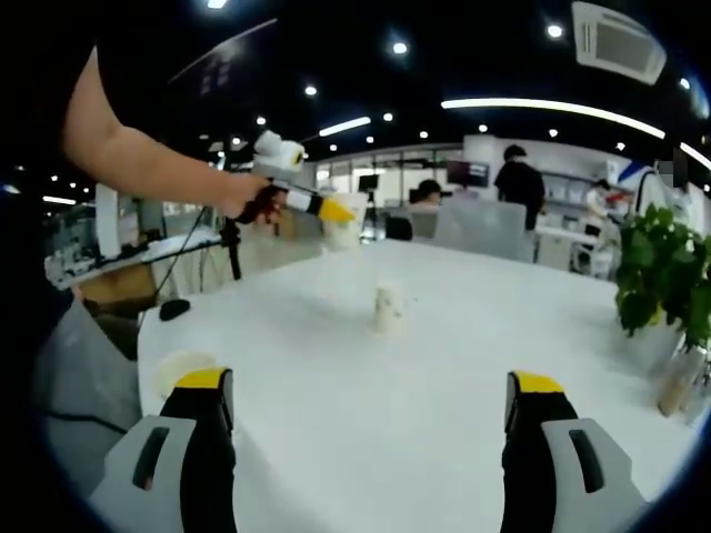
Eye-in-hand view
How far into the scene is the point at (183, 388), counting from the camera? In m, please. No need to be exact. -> About 0.06 m.
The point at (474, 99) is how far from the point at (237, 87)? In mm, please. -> About 3409 mm.
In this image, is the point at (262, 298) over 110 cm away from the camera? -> No.
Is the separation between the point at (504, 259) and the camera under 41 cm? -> No.
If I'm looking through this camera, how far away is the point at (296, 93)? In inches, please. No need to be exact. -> About 111 in.
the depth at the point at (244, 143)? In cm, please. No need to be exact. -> About 459 cm.
